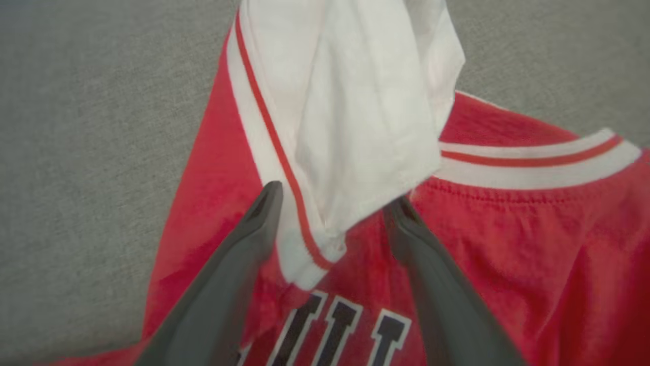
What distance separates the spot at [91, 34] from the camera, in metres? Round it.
It's roughly 0.13 m from the lens.
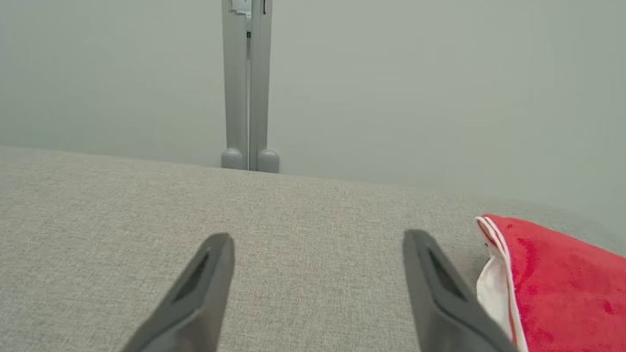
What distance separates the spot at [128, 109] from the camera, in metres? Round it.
It's roughly 0.66 m from the lens.
